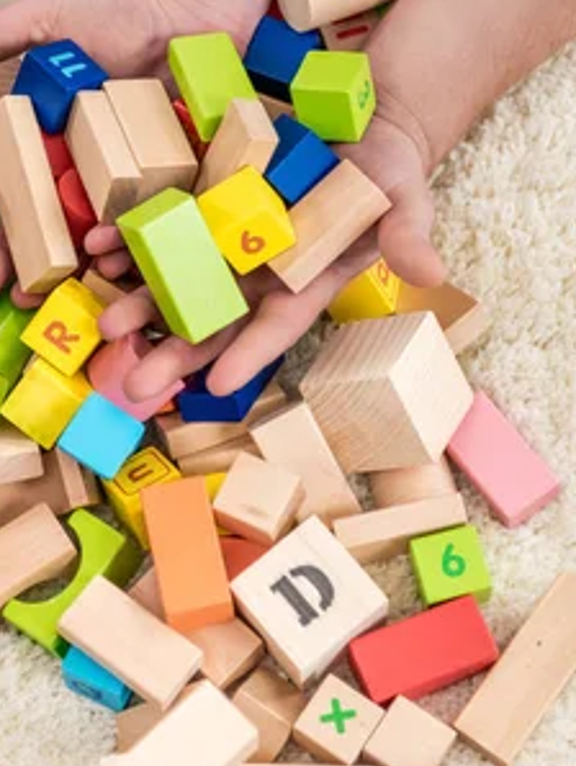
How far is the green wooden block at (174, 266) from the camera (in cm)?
95.6
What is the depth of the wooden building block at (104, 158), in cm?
99.3
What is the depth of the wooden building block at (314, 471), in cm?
99.8
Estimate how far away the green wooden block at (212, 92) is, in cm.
101.8
